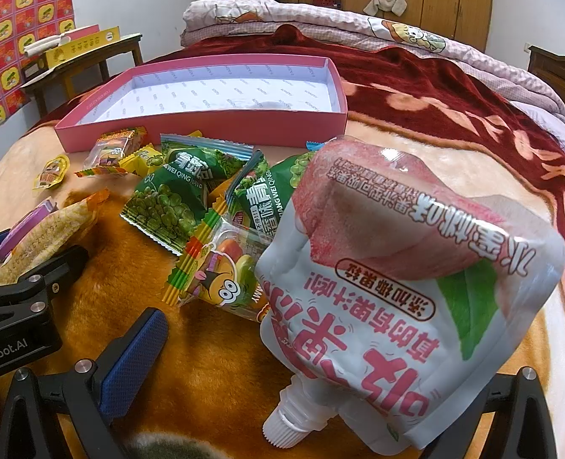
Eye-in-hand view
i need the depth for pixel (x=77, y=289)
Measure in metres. 0.107 m.
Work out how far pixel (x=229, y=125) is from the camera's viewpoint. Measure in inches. 6.9 in.
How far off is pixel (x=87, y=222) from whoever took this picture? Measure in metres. 0.111 m.
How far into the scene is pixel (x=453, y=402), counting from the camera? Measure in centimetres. 4.0 cm.
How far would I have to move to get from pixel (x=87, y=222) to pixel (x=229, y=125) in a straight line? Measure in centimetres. 11.6 cm.
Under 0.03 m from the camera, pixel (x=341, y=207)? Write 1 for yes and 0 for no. 0
